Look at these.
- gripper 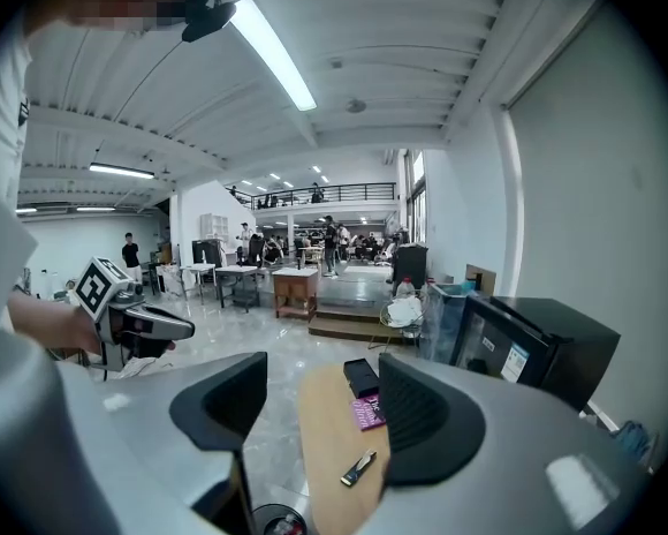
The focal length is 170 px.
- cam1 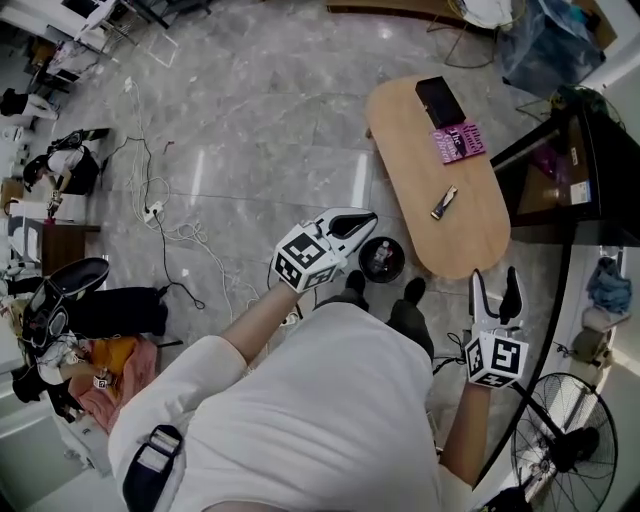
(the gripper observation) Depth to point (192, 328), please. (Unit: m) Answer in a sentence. It's 0.22 m away.
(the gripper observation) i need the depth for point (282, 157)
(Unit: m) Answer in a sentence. That's 2.47 m.
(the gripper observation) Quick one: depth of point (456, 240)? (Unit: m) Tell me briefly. 2.17 m, roughly.
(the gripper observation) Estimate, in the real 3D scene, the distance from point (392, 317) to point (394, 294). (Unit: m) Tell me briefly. Around 1.52 m, point to point.
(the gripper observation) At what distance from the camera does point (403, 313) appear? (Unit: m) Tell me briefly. Close to 1.60 m.
